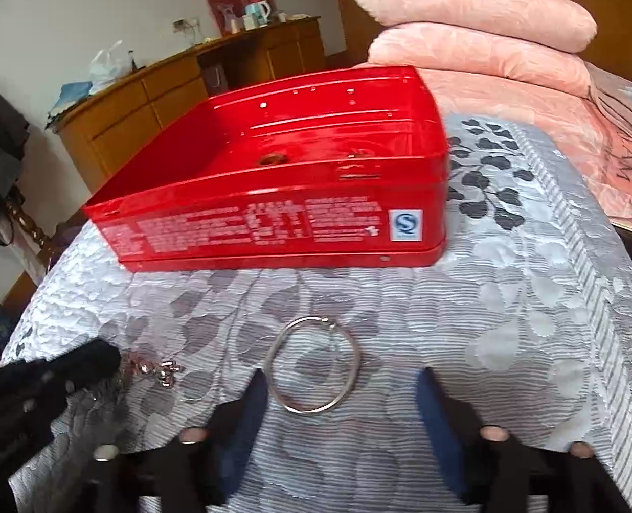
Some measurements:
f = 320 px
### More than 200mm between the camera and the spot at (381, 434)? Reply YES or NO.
NO.

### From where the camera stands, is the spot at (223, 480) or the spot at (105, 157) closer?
The spot at (223, 480).

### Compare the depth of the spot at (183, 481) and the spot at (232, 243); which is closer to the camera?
The spot at (183, 481).

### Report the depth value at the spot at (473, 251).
About 170mm.

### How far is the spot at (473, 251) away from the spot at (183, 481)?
About 179mm.

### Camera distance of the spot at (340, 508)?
About 91mm.

